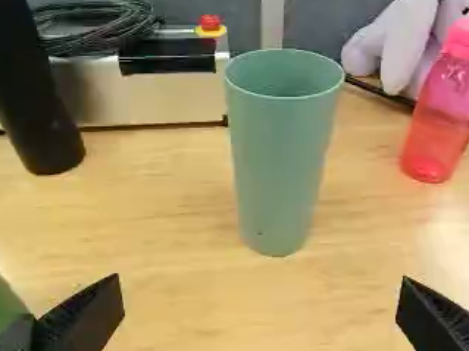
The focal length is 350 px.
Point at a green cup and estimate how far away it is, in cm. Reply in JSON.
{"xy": [283, 156], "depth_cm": 25.8}
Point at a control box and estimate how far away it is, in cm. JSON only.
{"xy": [144, 81], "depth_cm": 46.9}
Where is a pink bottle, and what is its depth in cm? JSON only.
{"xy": [455, 109], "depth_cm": 36.7}
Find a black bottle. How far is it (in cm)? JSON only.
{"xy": [0, 59], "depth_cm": 34.4}
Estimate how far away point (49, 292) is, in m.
0.31
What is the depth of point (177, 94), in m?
0.49
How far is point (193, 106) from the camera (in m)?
0.50
